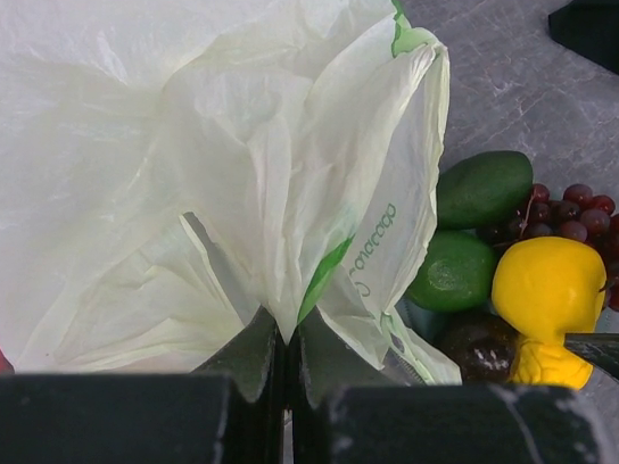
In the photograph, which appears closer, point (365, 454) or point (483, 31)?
point (365, 454)

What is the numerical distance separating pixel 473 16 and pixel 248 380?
0.504 metres

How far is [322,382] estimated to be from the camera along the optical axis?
74 millimetres

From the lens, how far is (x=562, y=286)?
11.94 inches

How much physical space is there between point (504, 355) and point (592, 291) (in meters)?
0.076

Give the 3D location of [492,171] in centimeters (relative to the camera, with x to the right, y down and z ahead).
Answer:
(14.3, -4.8, 35.5)

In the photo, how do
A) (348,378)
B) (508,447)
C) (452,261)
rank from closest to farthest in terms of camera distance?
1. (508,447)
2. (348,378)
3. (452,261)

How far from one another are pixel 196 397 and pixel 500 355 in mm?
349

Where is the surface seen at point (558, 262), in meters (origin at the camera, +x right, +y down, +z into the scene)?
(0.170, 0.021, 0.308)

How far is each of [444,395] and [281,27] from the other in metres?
0.124

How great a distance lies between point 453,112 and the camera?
1.462ft

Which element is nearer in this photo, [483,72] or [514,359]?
[514,359]

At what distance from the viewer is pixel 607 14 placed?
47.8 cm

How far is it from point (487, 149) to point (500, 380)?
222 millimetres

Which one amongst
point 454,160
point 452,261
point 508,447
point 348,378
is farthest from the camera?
point 454,160

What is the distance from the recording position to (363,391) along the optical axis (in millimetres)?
34

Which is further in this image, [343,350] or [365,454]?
[343,350]

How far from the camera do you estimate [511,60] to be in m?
0.467

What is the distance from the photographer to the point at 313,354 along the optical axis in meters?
0.090

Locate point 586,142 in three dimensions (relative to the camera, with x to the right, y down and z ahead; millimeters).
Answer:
(282, -91, 460)

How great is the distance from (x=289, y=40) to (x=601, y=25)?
0.491 metres

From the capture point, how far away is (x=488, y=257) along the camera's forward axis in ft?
1.146

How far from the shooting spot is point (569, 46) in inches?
18.77
